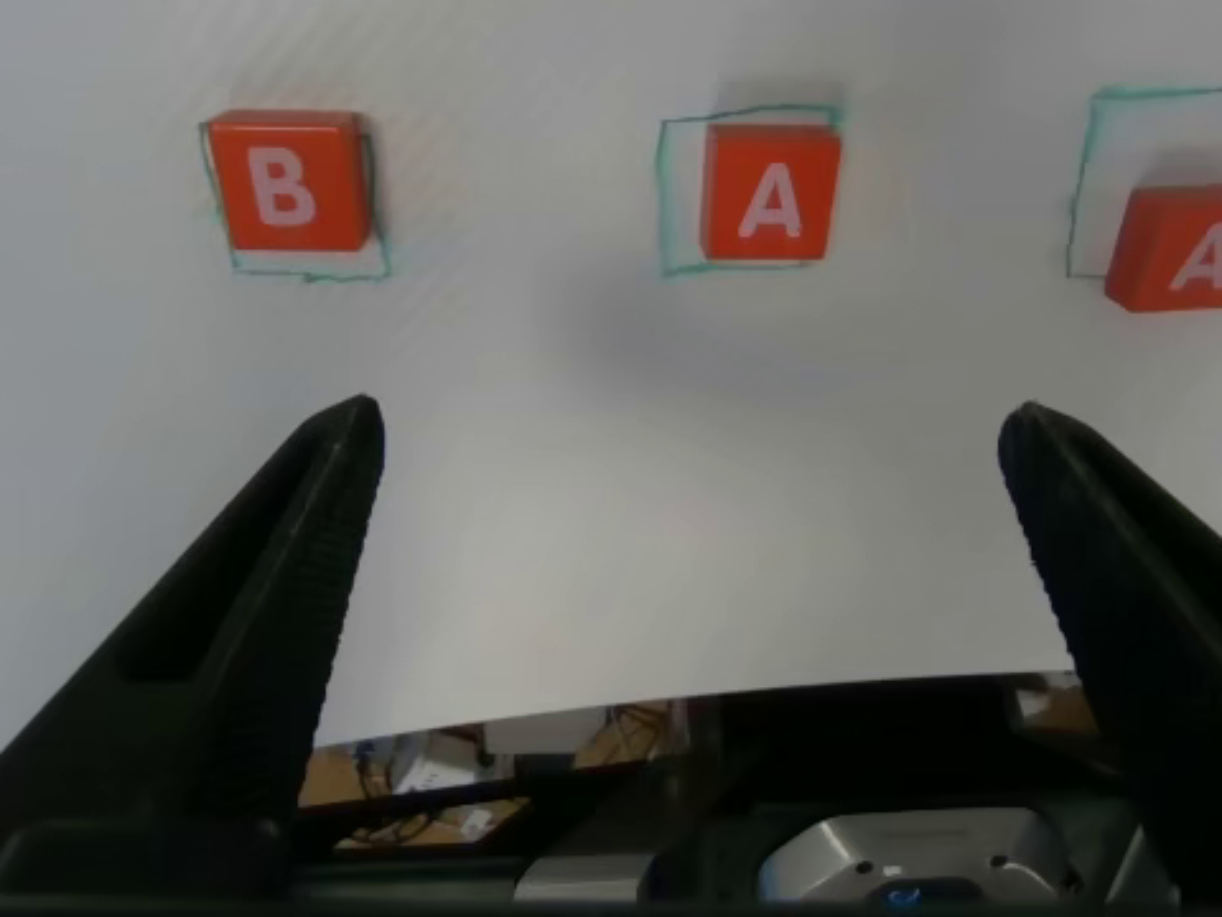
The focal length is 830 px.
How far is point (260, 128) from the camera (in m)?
0.179
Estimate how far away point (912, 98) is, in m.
0.197
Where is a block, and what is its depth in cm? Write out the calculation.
Position in the image: (1192, 233)
Endpoints: (1189, 186), (1193, 305)
Size in pixels = sqrt((1193 - 1189)^2 + (305 - 186)^2) = 119 px
Real size ≈ 3.0 cm
Depth = focal length * real size / size in pixels = 830 * 3.0 / 119 = 20.9 cm
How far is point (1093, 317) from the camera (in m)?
0.232
